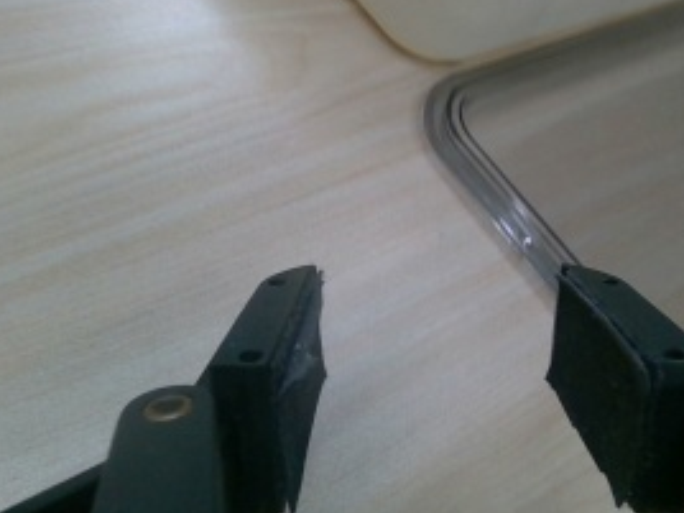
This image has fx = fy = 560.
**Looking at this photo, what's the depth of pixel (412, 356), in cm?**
15.1 centimetres.

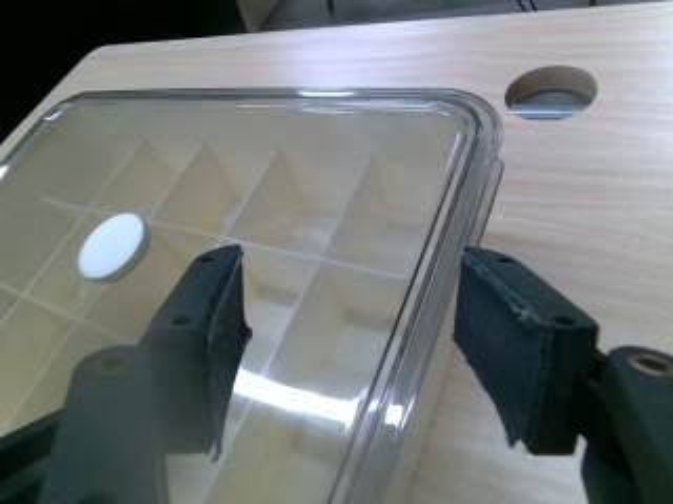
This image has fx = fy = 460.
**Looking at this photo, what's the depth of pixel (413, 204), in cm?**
24.1 centimetres.

